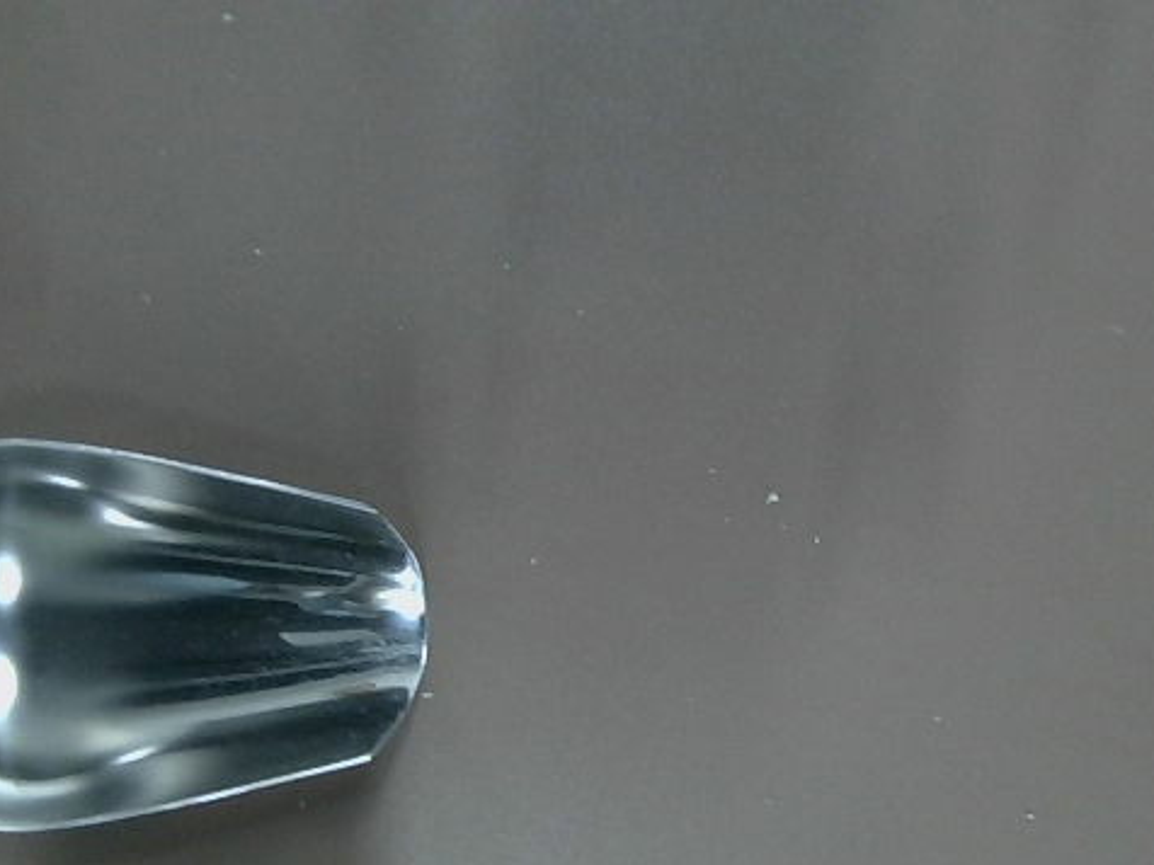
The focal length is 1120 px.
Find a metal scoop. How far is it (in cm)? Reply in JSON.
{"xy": [61, 636], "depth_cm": 30.1}
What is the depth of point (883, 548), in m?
0.326
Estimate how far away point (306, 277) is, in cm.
31.7
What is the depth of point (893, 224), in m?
0.321
